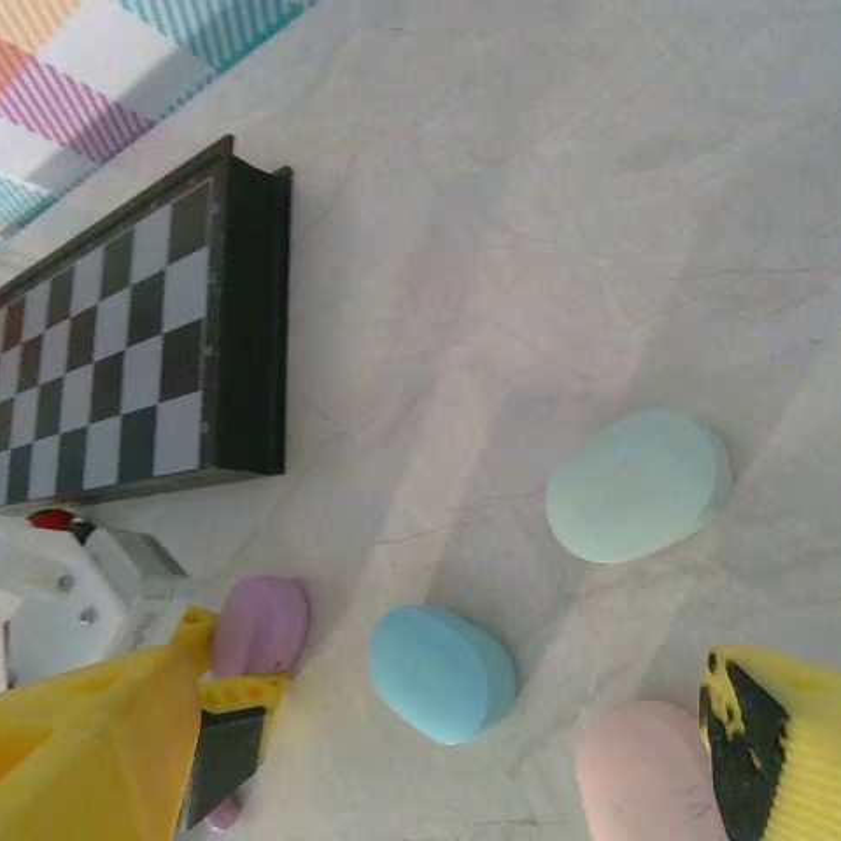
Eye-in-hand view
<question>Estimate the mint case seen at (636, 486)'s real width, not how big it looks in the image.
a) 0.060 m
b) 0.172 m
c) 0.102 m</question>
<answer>a</answer>
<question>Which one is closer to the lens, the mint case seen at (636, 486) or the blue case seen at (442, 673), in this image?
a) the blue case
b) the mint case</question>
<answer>b</answer>
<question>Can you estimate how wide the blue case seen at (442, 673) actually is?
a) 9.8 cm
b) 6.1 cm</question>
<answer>b</answer>
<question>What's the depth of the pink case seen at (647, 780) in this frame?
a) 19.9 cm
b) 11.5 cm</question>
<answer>a</answer>
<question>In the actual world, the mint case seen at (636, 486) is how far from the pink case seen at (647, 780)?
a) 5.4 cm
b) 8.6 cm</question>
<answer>b</answer>
